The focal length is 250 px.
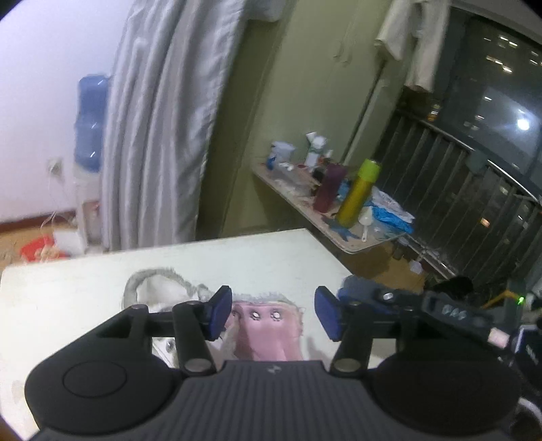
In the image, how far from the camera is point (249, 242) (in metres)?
0.44

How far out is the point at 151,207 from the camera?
840 mm

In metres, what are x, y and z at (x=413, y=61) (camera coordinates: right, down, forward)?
(0.861, -1.046, 1.094)

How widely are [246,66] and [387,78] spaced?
0.83 meters

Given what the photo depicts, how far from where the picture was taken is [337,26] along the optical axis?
805 millimetres

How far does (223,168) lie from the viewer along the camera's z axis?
111.2 cm

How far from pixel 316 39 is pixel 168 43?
611mm

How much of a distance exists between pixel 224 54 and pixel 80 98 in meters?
0.60

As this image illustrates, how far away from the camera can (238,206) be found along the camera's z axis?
3.796 ft

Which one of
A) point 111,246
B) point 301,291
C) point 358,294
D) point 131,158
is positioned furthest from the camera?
point 111,246

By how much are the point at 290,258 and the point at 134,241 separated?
30.74 inches

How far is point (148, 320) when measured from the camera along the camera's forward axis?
8.5cm

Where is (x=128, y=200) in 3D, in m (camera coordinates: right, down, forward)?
(-0.536, -0.122, 0.828)

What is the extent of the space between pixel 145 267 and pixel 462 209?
1974 millimetres

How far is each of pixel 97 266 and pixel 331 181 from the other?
0.73 metres

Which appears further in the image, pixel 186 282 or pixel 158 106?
pixel 158 106

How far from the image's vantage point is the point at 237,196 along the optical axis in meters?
1.12

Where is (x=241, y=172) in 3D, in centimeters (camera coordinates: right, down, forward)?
(-13.5, -26.0, 105.2)

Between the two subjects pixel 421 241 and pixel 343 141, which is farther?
pixel 421 241

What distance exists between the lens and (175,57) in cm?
50.6

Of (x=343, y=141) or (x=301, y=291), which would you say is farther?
(x=343, y=141)

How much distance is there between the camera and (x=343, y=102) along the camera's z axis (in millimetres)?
1136

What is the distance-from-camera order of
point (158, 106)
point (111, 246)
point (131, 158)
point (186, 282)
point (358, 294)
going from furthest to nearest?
1. point (111, 246)
2. point (131, 158)
3. point (158, 106)
4. point (186, 282)
5. point (358, 294)
